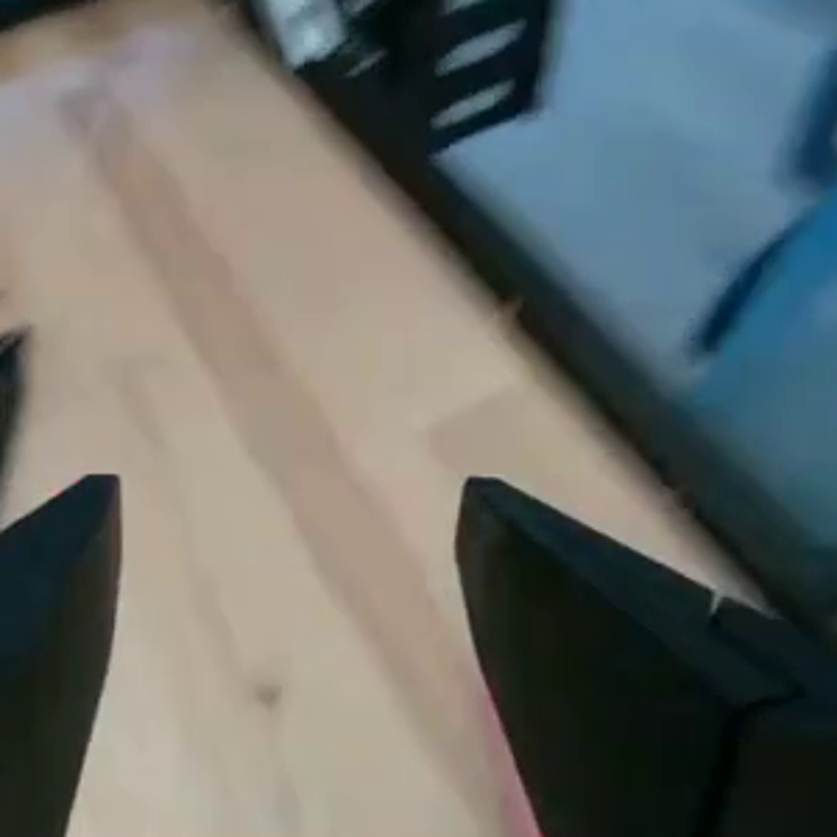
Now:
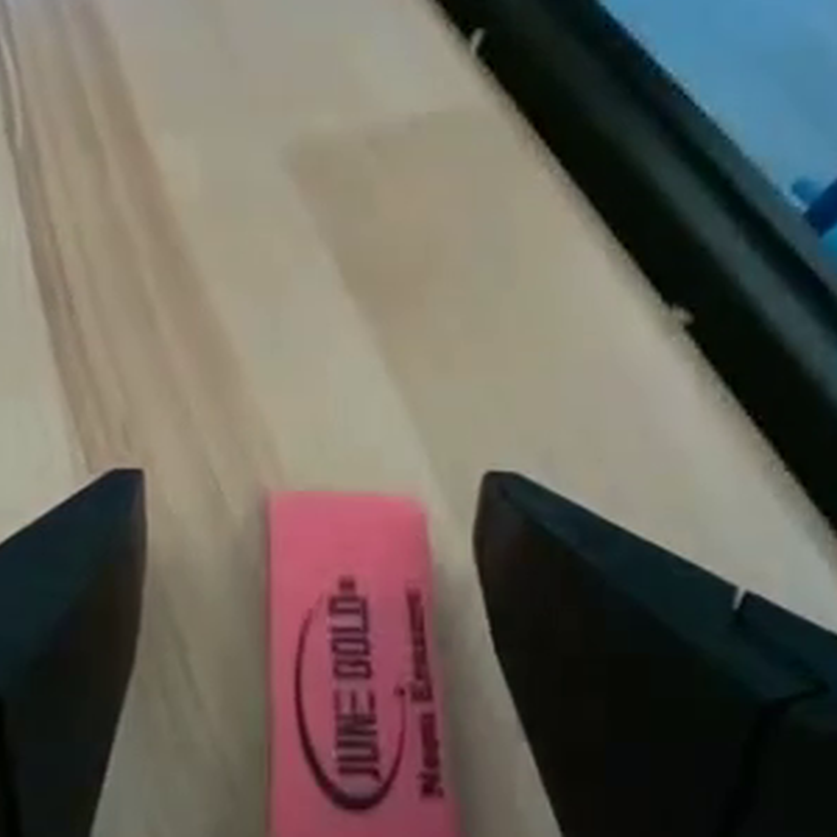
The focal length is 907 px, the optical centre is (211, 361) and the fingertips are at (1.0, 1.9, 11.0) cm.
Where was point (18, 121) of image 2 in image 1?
[259, 447]
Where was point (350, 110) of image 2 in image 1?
[449, 391]
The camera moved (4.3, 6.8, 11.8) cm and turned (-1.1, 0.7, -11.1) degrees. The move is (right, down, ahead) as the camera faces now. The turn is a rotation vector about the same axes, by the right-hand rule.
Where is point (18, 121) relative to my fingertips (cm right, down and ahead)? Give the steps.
Match in image 1: (259, 447)
Lens distortion: small
With the camera's turn undone = (259, 447) rotated by (1.1, -0.7, 11.1) degrees = (232, 436)
Parallax in y = 436 - 121 = 315 px
Pixels from centre = 436 - 361 = 75 px
Depth = (focal length * move down - pixels from centre * move ahead) / parallax = (907 * 6.8 - 75 * 11.8) / 315 = (6167.6 - 885) / 315 = 5282.6 / 315 = 16.8 cm
Right of the camera = (x - centre x) * depth / focal length = (18 - 211) * 16.8 / 907 = -3.6 cm
Down from the camera = (y - centre y) * depth / focal length = (121 - 361) * 16.8 / 907 = -4.4 cm
Offset = (right, down, depth) - fingertips = (-3.6, -4.4, 16.8) - (1.0, 1.9, 11.0) = (-4.6, -6.3, 5.8) cm
Would closing now pinch that exact spot? no
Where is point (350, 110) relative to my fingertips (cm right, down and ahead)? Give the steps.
Match in image 1: (449, 391)
Lens distortion: small
With the camera's turn undone = (449, 391) rotated by (1.1, -0.7, 11.1) degrees = (429, 418)
Parallax in y = 418 - 110 = 308 px
Pixels from centre = 418 - 361 = 57 px
Depth = (focal length * move down - pixels from centre * move ahead) / parallax = (907 * 6.8 - 57 * 11.8) / 308 = (6167.6 - 672.6) / 308 = 5495 / 308 = 17.8 cm
Right of the camera = (x - centre x) * depth / focal length = (350 - 211) * 17.8 / 907 = 2.7 cm
Down from the camera = (y - centre y) * depth / focal length = (110 - 361) * 17.8 / 907 = -4.9 cm
Offset = (right, down, depth) - fingertips = (2.7, -4.9, 17.8) - (1.0, 1.9, 11.0) = (1.7, -6.8, 6.8) cm
Would closing now pinch that exact spot? no
